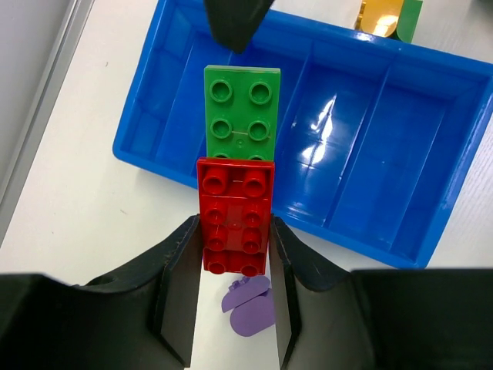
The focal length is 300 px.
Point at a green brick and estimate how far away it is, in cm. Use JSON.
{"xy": [242, 94], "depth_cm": 12.6}
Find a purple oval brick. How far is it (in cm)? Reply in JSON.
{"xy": [254, 316], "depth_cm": 36.2}
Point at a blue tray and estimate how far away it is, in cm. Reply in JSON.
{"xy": [384, 117], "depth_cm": 35.5}
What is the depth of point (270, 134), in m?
0.130
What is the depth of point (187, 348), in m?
0.107
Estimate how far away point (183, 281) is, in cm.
10.0
